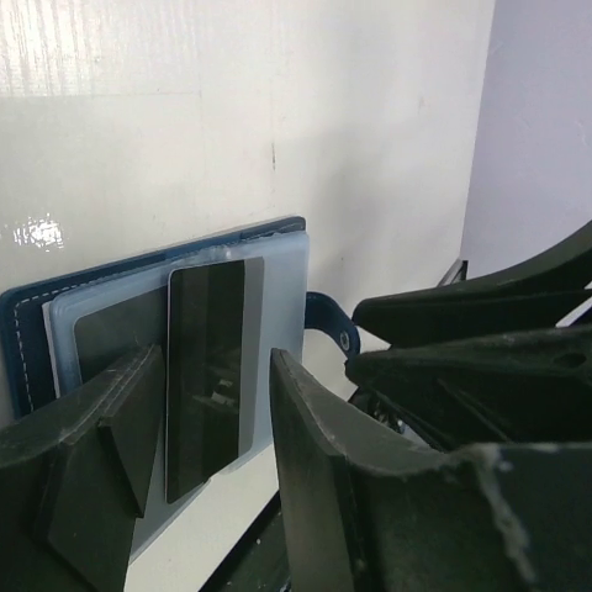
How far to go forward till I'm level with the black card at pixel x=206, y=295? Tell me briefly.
1.0 in in the pointing direction.
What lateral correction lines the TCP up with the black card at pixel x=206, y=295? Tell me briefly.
Roughly 0.1 in left.
